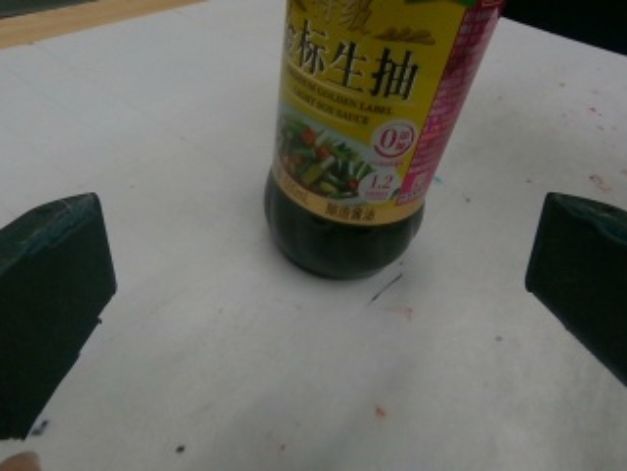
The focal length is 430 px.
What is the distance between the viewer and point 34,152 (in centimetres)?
20.9

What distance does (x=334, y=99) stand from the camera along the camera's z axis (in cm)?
12.3

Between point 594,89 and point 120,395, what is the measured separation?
1.348 ft

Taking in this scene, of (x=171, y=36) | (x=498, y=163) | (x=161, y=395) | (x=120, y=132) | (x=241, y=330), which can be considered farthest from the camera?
(x=171, y=36)

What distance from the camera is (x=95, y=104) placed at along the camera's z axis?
0.246m

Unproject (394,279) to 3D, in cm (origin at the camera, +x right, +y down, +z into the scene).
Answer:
(3.5, 1.9, 18.3)

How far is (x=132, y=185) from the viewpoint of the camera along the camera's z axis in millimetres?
202

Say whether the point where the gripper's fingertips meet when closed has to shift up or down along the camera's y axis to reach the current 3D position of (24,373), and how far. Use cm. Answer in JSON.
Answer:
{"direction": "down", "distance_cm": 2.4}

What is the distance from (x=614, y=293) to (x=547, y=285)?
0.044 feet

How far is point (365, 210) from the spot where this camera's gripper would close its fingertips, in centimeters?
4.4

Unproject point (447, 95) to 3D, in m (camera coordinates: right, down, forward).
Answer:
(0.038, -0.040, 0.123)

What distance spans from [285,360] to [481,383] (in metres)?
0.071

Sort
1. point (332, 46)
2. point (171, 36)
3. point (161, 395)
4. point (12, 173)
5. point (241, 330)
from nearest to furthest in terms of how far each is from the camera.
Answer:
point (332, 46) → point (161, 395) → point (241, 330) → point (12, 173) → point (171, 36)

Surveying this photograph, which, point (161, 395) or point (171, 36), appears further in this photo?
point (171, 36)

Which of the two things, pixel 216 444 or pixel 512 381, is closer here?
pixel 216 444

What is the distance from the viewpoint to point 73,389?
0.434ft

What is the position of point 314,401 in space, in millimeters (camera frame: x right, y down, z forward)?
(0, 55, 142)

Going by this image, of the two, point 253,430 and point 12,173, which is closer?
point 253,430

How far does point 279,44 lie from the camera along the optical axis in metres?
0.340

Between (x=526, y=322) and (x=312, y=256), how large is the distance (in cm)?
9.3

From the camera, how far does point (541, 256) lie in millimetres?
84

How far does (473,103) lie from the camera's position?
1.022 ft

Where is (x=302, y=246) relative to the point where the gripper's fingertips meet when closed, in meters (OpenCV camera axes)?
(-0.005, 0.009, 0.055)

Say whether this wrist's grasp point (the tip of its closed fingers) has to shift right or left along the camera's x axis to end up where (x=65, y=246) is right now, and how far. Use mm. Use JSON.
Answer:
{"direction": "left", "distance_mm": 41}

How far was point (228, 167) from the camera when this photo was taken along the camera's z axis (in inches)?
8.72

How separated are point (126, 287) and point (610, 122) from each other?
346 mm

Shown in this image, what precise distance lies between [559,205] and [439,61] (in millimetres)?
53
